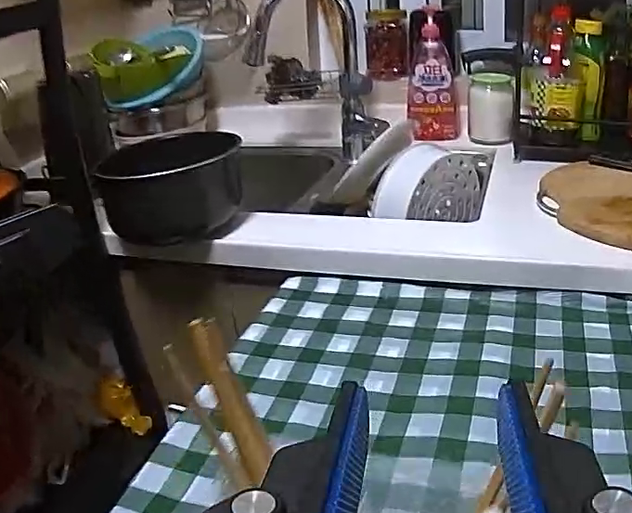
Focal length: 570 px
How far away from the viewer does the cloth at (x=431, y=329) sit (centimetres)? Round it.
Approximately 64 centimeters.
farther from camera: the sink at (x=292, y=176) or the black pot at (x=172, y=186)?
The farther one is the sink.
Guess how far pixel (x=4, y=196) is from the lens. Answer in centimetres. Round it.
Somewhere near 72 centimeters.
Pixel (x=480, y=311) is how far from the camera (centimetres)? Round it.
Pixel (x=480, y=311) sits about 66 centimeters away.
